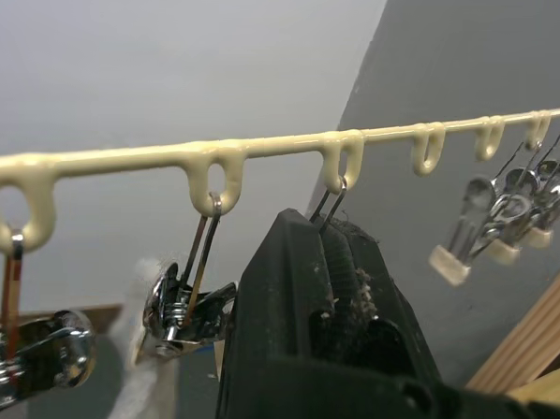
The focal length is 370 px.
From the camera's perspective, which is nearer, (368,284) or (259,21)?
(368,284)

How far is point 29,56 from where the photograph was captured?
54.7 cm

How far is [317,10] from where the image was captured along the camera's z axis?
70.0cm

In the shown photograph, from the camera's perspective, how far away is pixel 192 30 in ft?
2.047

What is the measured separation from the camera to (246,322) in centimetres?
6.4

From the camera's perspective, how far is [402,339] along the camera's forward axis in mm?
63

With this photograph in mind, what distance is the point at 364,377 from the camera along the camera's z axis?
0.048 m

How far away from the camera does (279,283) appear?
0.224 ft

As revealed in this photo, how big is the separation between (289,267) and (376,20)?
82.6 centimetres

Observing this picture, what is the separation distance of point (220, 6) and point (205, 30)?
1.85 inches

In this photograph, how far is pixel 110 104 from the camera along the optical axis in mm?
635

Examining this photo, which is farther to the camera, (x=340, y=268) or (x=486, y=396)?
(x=340, y=268)

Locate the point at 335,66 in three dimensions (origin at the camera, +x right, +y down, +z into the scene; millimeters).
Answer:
(119, -303, 785)

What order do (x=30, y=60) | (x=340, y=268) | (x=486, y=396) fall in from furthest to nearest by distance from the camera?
(x=30, y=60) → (x=340, y=268) → (x=486, y=396)

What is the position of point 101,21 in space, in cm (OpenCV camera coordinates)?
(-27.4, -29.0, 56.2)

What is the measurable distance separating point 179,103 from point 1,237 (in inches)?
25.67

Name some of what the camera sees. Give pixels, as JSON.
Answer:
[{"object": "metal clip", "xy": [328, 203]}]
